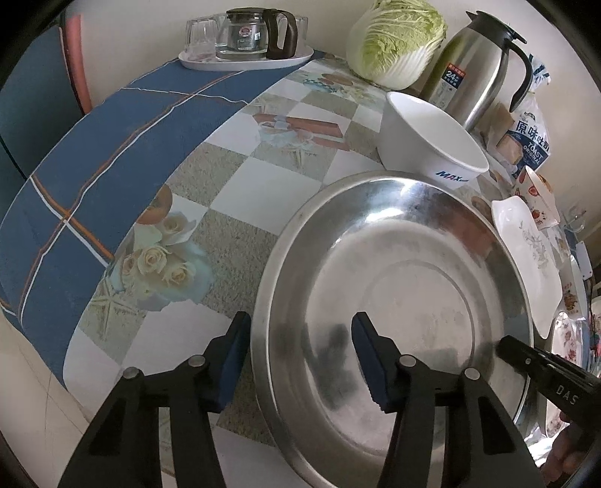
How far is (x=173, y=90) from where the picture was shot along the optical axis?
0.231m

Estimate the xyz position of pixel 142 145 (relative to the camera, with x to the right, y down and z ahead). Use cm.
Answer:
(-16.6, -11.9, 18.0)

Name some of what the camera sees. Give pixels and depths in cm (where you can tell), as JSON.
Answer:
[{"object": "steel thermos jug", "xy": [477, 71]}, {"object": "wide round stainless-steel basin", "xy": [406, 285], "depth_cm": 15.6}]

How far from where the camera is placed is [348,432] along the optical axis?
0.350 feet

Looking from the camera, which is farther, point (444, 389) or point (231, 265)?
point (231, 265)

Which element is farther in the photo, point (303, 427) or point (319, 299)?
point (319, 299)

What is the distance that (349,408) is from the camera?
0.375ft

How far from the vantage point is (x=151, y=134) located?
187 millimetres

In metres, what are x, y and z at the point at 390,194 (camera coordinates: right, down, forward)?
(0.068, -0.048, 0.161)

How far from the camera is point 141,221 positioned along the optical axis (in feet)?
0.484

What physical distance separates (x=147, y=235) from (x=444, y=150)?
305 millimetres

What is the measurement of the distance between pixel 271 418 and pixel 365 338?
57 mm

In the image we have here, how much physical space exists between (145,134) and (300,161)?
0.588ft

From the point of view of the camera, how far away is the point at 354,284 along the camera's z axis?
0.149 metres

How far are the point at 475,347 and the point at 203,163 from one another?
0.938 ft

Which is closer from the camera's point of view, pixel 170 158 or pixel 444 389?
pixel 444 389

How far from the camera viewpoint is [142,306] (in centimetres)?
12.4

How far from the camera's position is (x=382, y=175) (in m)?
0.154
